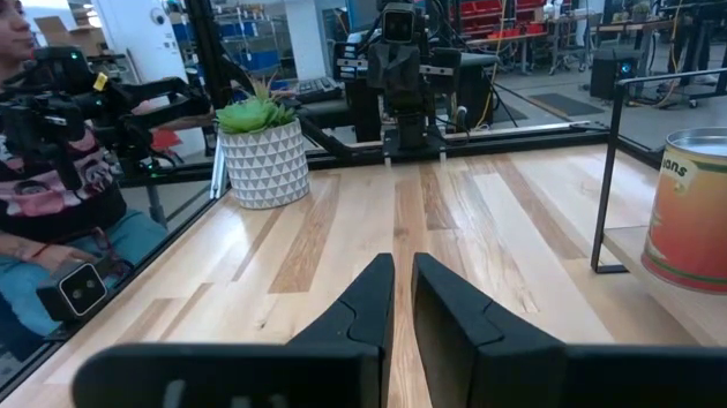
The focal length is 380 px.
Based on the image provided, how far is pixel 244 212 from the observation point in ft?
2.056

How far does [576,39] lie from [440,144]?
4.331 meters

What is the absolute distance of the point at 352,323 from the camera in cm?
6.5

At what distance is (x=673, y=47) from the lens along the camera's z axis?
353.6 centimetres

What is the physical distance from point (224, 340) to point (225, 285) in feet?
0.324

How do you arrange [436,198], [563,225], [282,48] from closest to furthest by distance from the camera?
[563,225], [436,198], [282,48]

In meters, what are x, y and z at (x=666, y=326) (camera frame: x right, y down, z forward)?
(0.240, 0.097, 0.290)

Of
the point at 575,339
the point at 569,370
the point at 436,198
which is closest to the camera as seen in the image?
the point at 569,370

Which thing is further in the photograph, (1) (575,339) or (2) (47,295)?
(2) (47,295)

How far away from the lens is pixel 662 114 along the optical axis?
3.246 metres

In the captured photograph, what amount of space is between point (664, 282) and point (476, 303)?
0.938 ft

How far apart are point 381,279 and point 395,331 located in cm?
25.7

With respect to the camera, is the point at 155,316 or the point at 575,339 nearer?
the point at 575,339

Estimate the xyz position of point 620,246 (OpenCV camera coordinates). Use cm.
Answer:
(22.3, 3.7, 32.0)

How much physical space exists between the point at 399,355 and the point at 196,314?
0.711ft

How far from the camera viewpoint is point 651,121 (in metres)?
3.092

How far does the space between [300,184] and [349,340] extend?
610 millimetres

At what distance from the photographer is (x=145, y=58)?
343.0cm

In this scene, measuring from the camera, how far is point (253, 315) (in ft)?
1.205

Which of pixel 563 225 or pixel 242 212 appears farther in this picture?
pixel 242 212

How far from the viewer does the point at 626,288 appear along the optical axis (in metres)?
0.336

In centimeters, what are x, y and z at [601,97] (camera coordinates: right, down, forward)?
(247.8, -111.0, 383.8)

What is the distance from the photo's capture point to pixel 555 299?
0.334 meters
